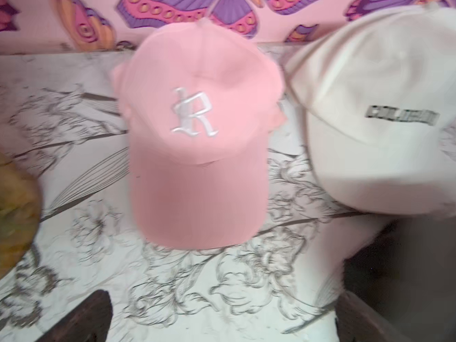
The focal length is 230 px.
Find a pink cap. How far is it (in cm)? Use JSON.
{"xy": [199, 86], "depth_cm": 20.3}
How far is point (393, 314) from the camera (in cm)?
19.2
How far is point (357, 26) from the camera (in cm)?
26.7
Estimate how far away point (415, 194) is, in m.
0.274
